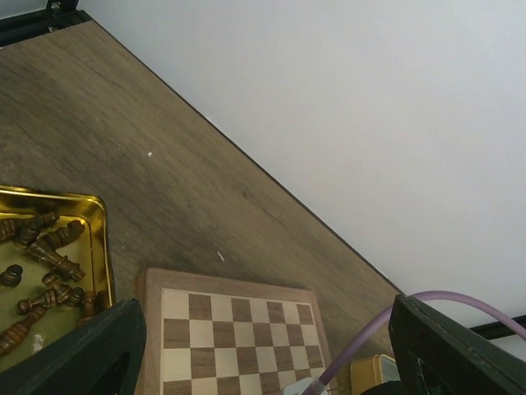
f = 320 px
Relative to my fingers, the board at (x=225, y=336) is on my left.
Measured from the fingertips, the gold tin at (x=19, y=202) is 0.307 m away.
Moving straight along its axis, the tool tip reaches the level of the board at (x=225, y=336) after 0.204 m.
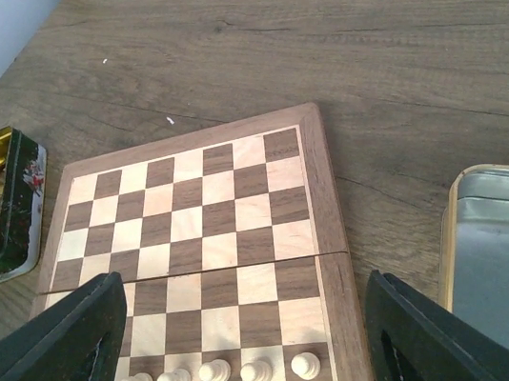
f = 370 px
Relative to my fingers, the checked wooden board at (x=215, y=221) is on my left.
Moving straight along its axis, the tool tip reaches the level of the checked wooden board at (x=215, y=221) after 0.196 m.
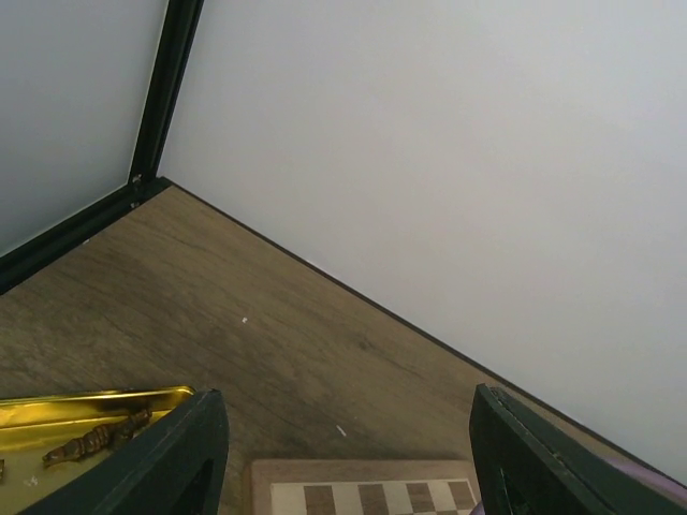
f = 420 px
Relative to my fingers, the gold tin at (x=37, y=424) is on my left.
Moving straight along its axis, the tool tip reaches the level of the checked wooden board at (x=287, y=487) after 0.196 m.
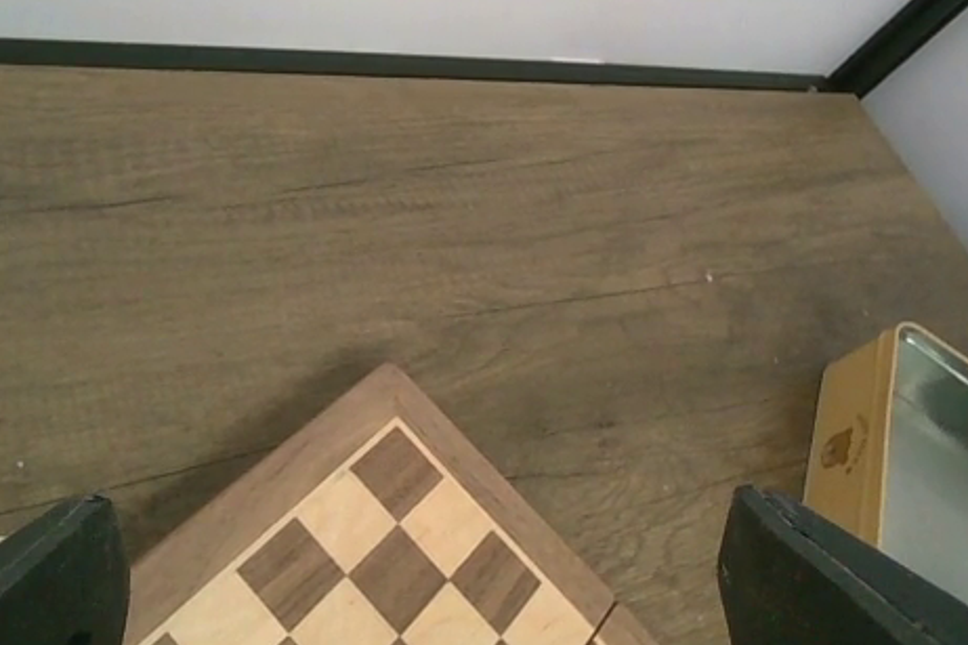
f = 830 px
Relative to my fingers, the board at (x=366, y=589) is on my left.
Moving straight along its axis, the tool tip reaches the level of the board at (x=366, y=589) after 0.159 m.
